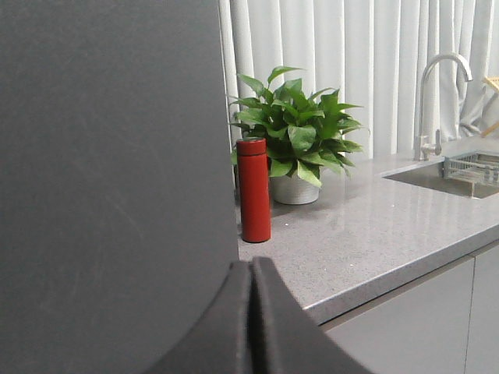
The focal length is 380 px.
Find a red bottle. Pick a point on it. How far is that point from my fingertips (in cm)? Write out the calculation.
Where the fingertips would meet: pixel (254, 282), depth ≈ 11.7 cm
Red bottle: pixel (253, 191), depth ≈ 79.3 cm
Forward = object depth − fingertip depth = 79.3 − 11.7 = 67.6 cm
Right of the fingertips ≈ 0.2 cm
Down from the fingertips ≈ -0.6 cm
Distance = √(forward² + right² + down²) = √(67.6² + 0.2² + (-0.6)²) = 67.6 cm
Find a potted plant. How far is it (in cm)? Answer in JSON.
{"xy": [292, 148], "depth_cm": 89.9}
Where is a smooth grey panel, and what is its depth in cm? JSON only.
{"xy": [109, 171], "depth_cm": 26.8}
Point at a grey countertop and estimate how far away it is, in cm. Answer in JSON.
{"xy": [375, 234], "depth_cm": 82.8}
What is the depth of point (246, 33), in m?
1.102
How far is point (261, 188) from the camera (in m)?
0.797
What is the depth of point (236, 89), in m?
1.135
